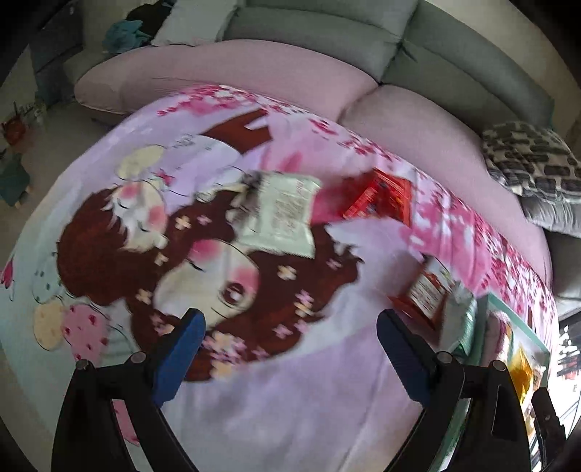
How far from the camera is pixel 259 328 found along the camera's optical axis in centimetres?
16.4

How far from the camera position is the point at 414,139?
34.5cm

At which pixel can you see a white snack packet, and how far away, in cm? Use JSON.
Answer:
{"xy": [281, 214], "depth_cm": 19.3}

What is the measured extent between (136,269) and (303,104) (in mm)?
406

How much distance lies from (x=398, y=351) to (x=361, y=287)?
0.363ft

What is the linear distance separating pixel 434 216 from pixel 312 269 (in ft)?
0.634

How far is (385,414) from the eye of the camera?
13.9 cm

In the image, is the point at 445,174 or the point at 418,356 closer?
the point at 418,356

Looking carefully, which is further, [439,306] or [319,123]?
[319,123]

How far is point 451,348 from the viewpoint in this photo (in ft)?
0.444

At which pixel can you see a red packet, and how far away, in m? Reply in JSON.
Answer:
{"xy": [381, 198], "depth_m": 0.198}

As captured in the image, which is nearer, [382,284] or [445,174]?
[382,284]

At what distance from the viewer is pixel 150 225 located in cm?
18.3

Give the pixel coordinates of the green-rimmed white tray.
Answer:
(521, 326)

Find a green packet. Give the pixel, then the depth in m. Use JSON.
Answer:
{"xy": [463, 322], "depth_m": 0.141}

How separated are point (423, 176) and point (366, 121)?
0.546 ft

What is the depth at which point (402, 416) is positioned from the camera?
137mm

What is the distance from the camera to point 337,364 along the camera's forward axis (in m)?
0.158

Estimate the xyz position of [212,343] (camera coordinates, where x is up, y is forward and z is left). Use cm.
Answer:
(-7.1, 15.2, 5.9)

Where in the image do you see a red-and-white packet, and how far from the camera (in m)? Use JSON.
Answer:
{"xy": [427, 290], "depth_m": 0.174}

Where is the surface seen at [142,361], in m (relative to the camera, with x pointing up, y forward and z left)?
(-0.042, 0.064, 0.056)

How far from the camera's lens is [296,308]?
17.5 centimetres

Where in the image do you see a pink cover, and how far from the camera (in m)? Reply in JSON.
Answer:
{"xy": [290, 73], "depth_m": 0.434}
